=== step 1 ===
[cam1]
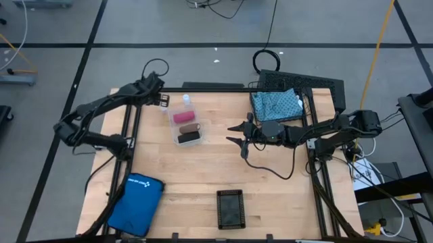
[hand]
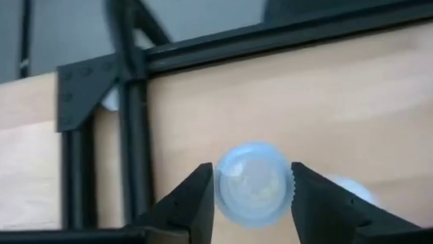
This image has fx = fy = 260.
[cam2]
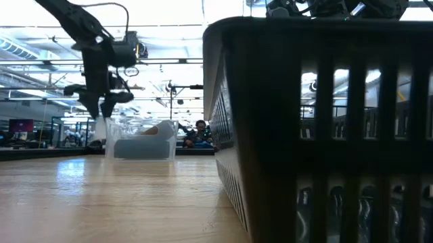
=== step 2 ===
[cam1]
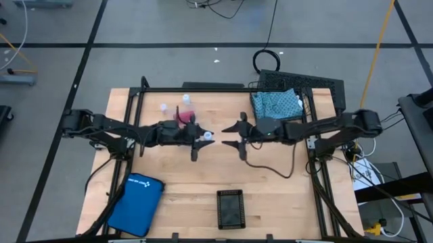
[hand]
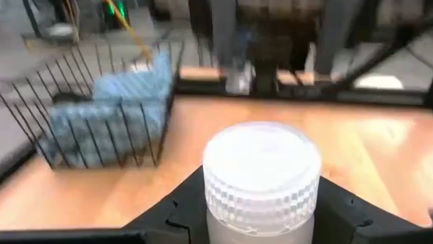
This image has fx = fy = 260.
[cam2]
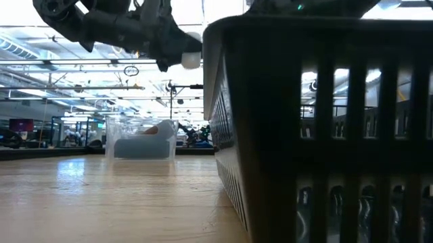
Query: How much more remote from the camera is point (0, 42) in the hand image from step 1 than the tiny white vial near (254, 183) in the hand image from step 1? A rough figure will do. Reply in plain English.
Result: How much farther point (0, 42) in the hand image from step 1 is than the tiny white vial near (254, 183) in the hand image from step 1 from the camera: 1398 mm.
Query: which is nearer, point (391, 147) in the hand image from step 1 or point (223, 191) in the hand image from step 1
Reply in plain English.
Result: Between point (391, 147) in the hand image from step 1 and point (223, 191) in the hand image from step 1, the lens is nearest to point (223, 191) in the hand image from step 1.
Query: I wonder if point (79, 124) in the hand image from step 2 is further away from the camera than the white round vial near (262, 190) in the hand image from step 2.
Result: Yes
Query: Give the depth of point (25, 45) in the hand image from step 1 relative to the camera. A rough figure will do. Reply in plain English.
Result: The estimated depth of point (25, 45) in the hand image from step 1 from the camera is 1450 mm.
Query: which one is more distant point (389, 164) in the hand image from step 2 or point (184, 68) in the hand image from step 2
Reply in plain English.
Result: Of the two, point (389, 164) in the hand image from step 2 and point (184, 68) in the hand image from step 2, the farther is point (184, 68) in the hand image from step 2.
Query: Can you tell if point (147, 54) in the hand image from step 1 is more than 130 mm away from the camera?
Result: Yes
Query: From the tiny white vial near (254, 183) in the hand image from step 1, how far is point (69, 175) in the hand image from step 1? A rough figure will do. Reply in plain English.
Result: The direct distance between the tiny white vial near (254, 183) in the hand image from step 1 and point (69, 175) in the hand image from step 1 works out to 195 mm.
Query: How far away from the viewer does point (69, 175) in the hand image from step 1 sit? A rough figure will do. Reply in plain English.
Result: The camera sees point (69, 175) in the hand image from step 1 at a depth of 231 mm.
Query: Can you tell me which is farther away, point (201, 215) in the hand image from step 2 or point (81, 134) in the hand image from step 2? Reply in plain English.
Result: Of the pair point (201, 215) in the hand image from step 2 and point (81, 134) in the hand image from step 2, the one farther out is point (81, 134) in the hand image from step 2.
